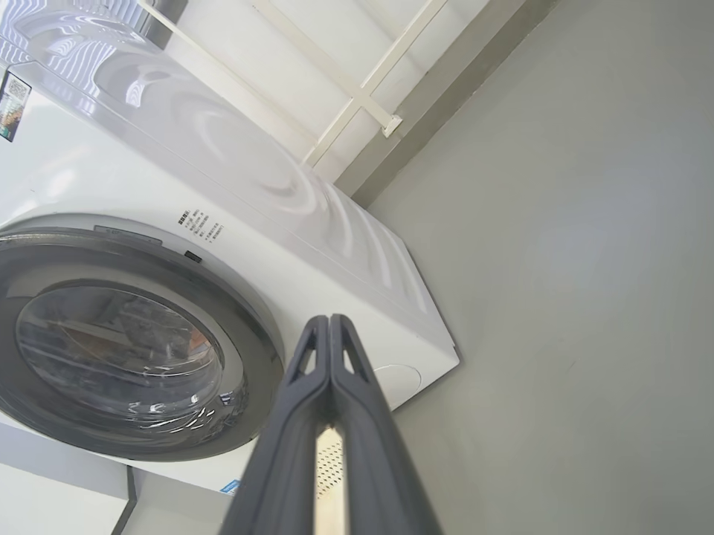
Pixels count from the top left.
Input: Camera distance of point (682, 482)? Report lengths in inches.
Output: 13.1 inches.
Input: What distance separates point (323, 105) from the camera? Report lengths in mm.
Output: 1032 millimetres.
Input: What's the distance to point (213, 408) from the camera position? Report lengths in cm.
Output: 53.0 centimetres.
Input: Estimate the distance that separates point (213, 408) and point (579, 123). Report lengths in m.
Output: 0.767 metres.
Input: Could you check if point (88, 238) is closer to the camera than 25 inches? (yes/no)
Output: Yes.
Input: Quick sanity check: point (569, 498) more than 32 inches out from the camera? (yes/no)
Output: No.
